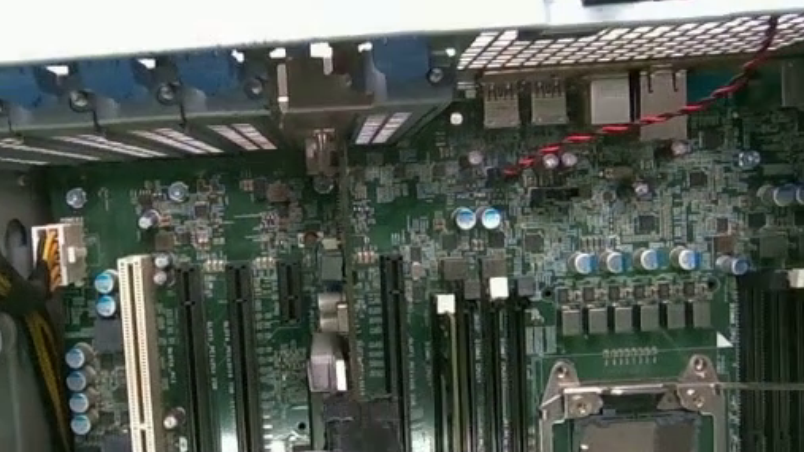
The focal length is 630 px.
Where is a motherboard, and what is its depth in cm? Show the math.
Pixel: (539, 311)
Edge pixels: (66, 328), (739, 305)
Size in the image = sqrt((739 - 66)^2 + (328 - 305)^2) = 673 px
Physical size ≈ 27.7 cm
Distance from the camera = focal length * physical size / size in the image = 630 * 27.7 / 673 = 25.9 cm
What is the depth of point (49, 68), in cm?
13.8
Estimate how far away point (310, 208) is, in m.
0.25
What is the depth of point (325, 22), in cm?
10.1
